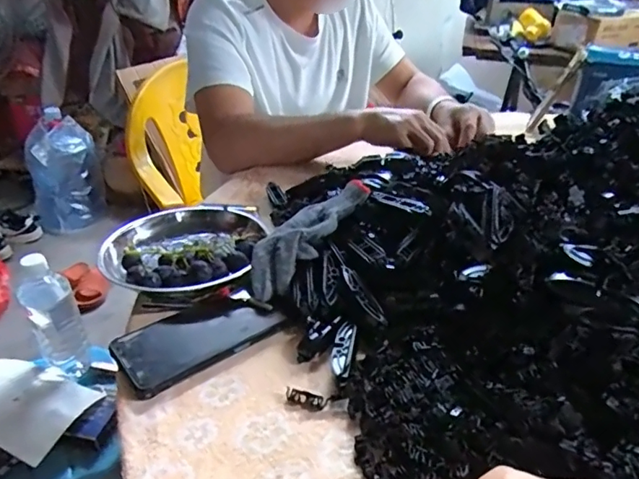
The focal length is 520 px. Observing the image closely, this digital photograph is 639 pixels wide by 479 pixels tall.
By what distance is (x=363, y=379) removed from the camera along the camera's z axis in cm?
42.6

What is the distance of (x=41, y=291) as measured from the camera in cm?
76.0

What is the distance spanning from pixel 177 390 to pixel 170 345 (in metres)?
0.050

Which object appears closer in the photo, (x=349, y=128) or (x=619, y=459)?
(x=619, y=459)

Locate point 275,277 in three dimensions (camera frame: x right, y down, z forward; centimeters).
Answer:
(-4.4, 3.8, 51.7)

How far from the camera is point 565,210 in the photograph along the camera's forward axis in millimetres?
463

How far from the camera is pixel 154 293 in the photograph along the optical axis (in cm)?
51.8

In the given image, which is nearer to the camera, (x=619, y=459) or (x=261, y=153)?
(x=619, y=459)

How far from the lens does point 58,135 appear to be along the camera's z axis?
231.8cm

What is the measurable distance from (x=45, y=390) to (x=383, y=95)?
89.1 cm

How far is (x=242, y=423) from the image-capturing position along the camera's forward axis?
40.4 cm

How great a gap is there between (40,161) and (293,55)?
1.759 m

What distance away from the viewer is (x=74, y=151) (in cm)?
237.9

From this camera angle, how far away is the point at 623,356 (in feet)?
1.286

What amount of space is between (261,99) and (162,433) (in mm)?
755

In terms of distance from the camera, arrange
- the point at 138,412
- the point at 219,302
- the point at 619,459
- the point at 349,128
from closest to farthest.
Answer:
the point at 619,459, the point at 138,412, the point at 219,302, the point at 349,128

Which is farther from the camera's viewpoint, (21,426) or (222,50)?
(222,50)

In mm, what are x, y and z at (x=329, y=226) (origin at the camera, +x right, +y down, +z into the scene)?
(10, -13, 549)

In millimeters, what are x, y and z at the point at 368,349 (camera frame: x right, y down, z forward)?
(44, 99, 468)

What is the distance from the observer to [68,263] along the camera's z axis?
209.9 cm

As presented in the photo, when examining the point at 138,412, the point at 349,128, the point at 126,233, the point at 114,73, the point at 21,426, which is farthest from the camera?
the point at 114,73

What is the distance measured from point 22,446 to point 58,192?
1847 mm

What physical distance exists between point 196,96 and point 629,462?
2.763 feet
